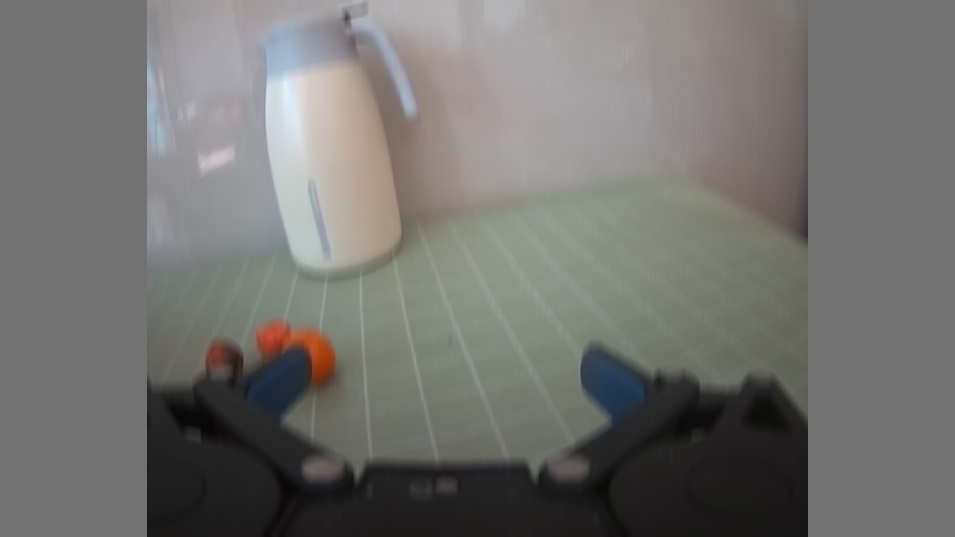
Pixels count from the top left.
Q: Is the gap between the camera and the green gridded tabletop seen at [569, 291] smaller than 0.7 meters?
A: yes
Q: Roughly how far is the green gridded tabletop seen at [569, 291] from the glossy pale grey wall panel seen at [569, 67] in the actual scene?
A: ~0.334 meters
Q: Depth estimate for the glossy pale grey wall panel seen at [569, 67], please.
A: ~0.513 meters
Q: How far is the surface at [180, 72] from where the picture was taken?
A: ~0.391 meters
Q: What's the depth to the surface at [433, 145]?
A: ~0.516 meters
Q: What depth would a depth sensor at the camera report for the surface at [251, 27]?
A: ~0.395 meters
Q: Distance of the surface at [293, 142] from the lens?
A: ~0.360 meters
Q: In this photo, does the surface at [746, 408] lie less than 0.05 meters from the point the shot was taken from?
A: no
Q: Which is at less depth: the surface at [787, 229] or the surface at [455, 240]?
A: the surface at [455, 240]
